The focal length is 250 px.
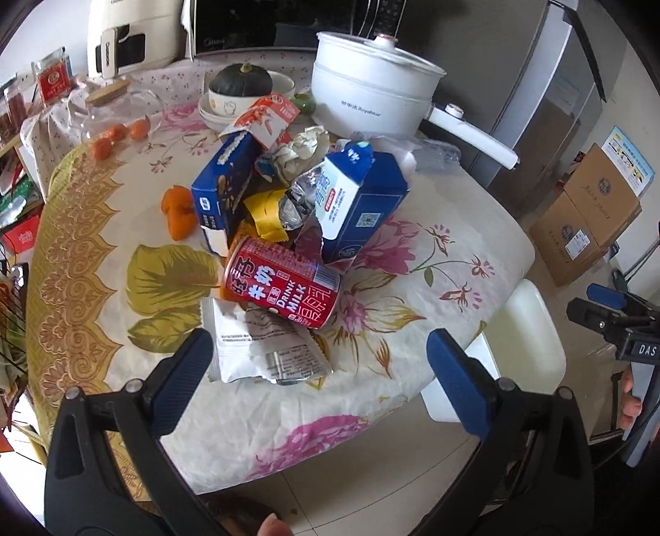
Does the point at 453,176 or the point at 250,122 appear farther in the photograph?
the point at 453,176

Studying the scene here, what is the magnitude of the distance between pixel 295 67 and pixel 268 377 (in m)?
0.592

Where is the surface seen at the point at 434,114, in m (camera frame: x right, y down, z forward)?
(0.207, -0.260, 0.365)

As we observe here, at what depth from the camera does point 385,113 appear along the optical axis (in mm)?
337

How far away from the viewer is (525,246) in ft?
1.136

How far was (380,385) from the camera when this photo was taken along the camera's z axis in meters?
0.194

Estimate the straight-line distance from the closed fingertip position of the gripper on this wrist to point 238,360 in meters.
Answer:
0.084

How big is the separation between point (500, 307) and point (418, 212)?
175mm

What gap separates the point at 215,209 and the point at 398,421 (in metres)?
0.525

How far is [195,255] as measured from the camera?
0.781 ft

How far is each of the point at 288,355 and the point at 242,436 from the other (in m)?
0.079

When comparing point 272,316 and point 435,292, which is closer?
point 272,316

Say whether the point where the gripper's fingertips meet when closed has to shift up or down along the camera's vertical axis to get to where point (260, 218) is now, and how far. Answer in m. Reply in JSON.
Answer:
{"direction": "up", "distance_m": 0.070}

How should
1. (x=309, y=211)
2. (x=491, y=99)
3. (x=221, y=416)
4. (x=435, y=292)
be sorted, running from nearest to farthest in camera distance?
(x=221, y=416) < (x=309, y=211) < (x=435, y=292) < (x=491, y=99)

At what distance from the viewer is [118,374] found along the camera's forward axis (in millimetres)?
154

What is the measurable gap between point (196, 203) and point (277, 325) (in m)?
0.118

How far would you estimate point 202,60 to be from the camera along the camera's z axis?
1.169 feet

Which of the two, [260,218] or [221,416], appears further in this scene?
[260,218]

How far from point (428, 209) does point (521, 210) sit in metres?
0.905

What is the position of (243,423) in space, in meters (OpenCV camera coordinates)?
(-0.059, 0.127, 0.161)

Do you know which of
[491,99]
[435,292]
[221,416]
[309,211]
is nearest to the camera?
[221,416]

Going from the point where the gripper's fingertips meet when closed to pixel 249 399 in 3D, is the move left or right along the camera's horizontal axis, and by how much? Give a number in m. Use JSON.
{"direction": "left", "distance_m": 0.055}

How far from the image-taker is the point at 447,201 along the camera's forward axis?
364mm

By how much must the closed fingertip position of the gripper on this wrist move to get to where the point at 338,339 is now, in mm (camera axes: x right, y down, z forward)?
(18, 36, 87)

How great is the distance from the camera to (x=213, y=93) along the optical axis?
1.007ft

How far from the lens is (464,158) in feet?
1.814

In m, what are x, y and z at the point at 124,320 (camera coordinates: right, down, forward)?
(-0.184, 0.057, 0.183)
